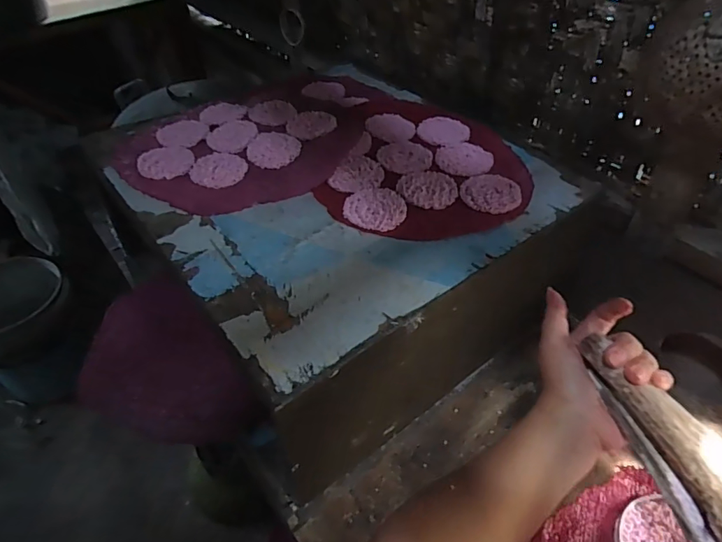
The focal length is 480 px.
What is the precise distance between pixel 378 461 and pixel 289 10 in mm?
1092

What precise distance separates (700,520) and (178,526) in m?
1.310

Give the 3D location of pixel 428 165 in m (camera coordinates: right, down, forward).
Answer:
(0.097, -0.153, 0.692)

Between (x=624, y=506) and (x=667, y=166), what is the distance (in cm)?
45.6

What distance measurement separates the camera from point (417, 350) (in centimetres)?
54.2

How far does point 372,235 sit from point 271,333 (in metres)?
0.186

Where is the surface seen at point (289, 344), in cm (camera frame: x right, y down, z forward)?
(-7.1, 7.2, 47.5)

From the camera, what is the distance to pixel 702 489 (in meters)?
0.287

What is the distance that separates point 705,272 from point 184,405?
2.528 feet

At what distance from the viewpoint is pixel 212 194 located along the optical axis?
64.8cm

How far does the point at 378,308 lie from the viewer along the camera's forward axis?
1.657 ft

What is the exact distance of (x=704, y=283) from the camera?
2.161ft

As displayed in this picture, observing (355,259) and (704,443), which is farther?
(355,259)

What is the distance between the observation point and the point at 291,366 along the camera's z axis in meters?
0.454

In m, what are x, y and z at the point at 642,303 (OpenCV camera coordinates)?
(0.412, 0.047, 0.695)

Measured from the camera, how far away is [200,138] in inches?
29.19

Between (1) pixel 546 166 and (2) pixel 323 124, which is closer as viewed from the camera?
(1) pixel 546 166

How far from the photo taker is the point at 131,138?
2.498ft

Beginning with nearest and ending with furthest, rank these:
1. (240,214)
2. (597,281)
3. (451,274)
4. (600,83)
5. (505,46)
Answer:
(451,274)
(240,214)
(597,281)
(600,83)
(505,46)

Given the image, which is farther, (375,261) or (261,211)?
(261,211)

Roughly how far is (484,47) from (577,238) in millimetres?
478

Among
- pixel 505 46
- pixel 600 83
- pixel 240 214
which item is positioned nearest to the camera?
pixel 240 214

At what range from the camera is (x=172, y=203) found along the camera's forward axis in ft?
2.052
